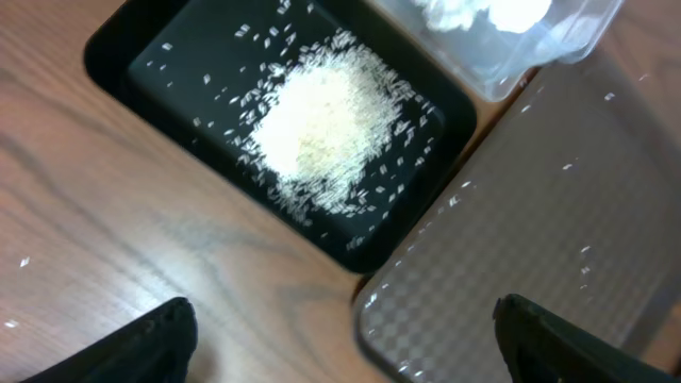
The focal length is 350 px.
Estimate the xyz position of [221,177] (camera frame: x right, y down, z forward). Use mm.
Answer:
(-102, -13, 292)

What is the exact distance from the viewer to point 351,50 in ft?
1.051

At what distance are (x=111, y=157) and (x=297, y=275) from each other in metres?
0.181

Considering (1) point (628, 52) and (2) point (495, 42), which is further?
(1) point (628, 52)

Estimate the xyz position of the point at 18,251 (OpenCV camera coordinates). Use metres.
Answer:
(-0.247, 0.045, 0.261)

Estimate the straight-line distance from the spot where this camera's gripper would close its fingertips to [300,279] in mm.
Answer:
220

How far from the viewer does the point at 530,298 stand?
36.1 cm

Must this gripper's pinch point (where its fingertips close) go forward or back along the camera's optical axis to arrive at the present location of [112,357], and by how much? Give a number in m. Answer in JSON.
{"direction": "back", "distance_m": 0.030}

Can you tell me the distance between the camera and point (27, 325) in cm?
26.1

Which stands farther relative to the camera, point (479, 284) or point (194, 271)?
point (479, 284)

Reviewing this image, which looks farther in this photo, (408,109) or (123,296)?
(408,109)

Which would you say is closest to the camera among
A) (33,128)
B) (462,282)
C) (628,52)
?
(33,128)

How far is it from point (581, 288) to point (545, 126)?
18.3cm

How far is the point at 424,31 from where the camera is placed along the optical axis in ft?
1.070

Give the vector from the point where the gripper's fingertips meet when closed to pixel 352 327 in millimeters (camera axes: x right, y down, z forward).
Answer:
(10, 90, 222)

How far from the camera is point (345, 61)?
318 mm

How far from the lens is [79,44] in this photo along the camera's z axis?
27.2 centimetres

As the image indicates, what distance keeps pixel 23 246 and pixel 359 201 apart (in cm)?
26.7

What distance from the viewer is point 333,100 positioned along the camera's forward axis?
314 millimetres

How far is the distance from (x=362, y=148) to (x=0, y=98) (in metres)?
0.285

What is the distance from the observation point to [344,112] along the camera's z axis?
1.037 ft

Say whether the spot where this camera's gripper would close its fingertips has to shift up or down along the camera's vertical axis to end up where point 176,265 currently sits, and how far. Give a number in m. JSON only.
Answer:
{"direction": "down", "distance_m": 0.027}

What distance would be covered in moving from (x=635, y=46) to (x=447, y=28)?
264 mm

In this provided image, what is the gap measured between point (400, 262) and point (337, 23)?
0.229 m

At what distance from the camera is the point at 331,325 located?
314 mm

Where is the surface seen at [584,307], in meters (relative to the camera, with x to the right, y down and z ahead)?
(0.266, 0.128, 0.377)

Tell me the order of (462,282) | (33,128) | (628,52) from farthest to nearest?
(628,52) → (462,282) → (33,128)
